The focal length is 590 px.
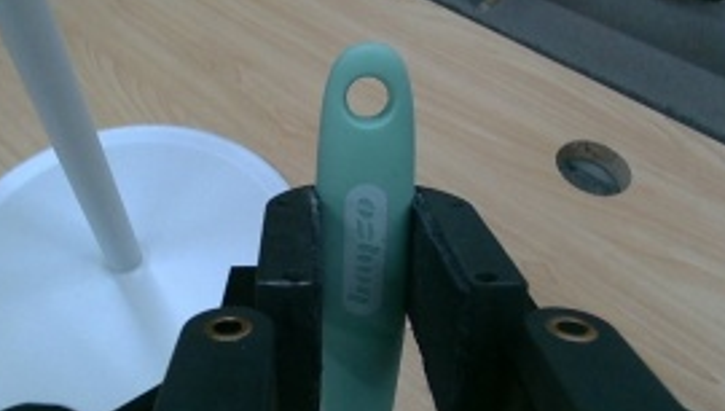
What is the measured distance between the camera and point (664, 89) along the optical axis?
1.53 m

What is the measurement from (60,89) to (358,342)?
0.531 feet

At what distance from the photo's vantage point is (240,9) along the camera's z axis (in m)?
0.48

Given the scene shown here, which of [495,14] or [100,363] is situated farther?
[495,14]

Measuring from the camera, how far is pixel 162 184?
0.34 meters

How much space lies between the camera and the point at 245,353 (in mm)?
65

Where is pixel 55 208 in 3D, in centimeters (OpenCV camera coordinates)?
(-18.1, 0.2, 32.8)

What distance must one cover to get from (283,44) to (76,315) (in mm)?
261

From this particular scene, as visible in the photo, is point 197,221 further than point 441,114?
No

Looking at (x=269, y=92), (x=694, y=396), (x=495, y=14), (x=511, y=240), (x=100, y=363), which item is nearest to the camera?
(x=100, y=363)

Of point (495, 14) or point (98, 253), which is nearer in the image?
point (98, 253)

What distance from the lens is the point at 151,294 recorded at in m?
0.30

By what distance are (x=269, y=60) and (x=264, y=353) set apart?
15.81 inches

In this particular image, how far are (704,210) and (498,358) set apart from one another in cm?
37.1

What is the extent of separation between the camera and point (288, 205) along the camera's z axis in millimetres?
97

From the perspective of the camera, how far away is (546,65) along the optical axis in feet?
1.54

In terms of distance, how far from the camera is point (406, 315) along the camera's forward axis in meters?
0.12

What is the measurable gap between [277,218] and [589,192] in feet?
1.12

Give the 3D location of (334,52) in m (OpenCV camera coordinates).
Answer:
(-0.023, -0.120, 0.455)

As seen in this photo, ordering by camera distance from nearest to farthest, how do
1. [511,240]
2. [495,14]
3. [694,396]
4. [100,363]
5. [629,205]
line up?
1. [100,363]
2. [694,396]
3. [511,240]
4. [629,205]
5. [495,14]

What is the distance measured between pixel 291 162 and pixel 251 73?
93 mm

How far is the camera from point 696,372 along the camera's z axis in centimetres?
32.0

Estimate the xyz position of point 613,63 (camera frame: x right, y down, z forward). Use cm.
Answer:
(65.1, -37.3, 157.5)
